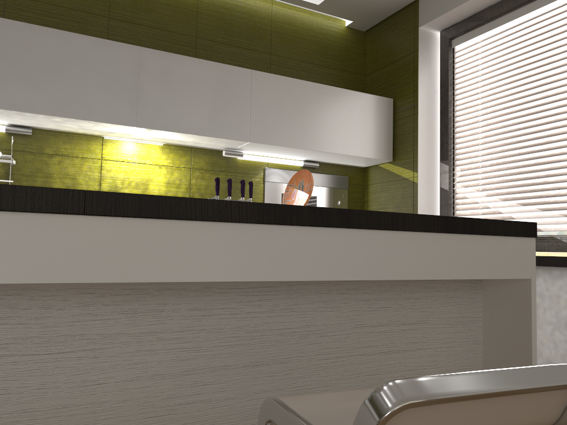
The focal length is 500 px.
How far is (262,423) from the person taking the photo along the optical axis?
0.96m

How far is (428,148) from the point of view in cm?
321

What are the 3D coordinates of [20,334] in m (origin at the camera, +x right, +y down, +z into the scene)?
(-0.62, 0.29, 1.16)

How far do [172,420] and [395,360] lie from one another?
30.0 inches

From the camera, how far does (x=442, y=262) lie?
1.52 m

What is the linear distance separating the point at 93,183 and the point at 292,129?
1.19 meters

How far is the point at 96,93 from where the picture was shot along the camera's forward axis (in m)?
2.49

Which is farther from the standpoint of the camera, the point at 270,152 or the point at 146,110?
the point at 270,152

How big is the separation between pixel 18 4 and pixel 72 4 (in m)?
0.27

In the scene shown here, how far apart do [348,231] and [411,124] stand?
2.08m

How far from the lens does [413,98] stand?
3.23 metres

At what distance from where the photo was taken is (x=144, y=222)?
1103 mm

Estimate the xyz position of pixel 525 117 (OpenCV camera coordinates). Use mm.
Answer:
(5307, -2079, 10843)

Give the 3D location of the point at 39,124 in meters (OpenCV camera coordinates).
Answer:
(-1.26, -0.46, 2.56)

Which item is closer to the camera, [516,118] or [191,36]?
[516,118]

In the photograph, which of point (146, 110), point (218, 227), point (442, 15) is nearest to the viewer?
point (218, 227)

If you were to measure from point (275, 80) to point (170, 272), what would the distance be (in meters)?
2.07

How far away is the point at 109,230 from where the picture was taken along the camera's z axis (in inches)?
42.1

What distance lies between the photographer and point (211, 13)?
3.16 metres

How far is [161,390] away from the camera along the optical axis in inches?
51.3

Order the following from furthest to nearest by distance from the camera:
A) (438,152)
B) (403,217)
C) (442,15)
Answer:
(438,152) → (442,15) → (403,217)

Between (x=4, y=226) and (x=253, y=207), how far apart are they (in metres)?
0.54

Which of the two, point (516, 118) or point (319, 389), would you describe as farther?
point (516, 118)
